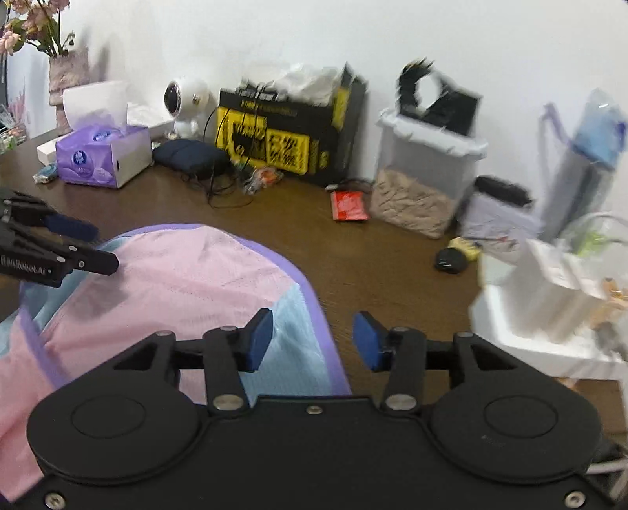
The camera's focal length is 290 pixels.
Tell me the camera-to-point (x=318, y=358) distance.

181 millimetres.

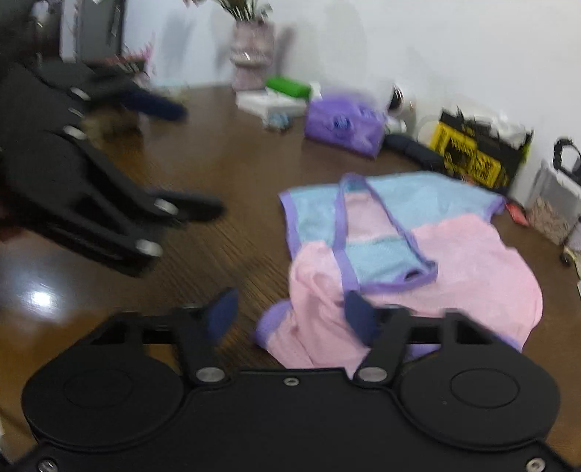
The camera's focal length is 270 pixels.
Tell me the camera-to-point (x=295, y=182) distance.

338 millimetres.

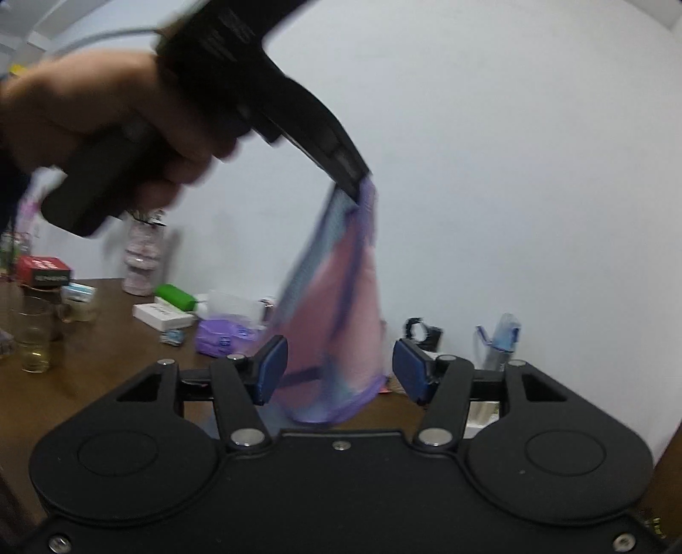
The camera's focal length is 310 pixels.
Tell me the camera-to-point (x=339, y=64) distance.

860 millimetres.

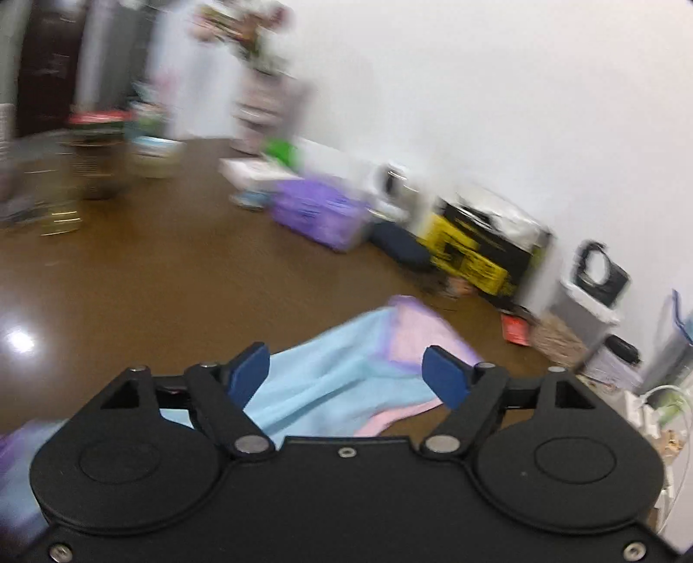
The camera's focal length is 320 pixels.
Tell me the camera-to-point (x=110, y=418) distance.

53 millimetres.

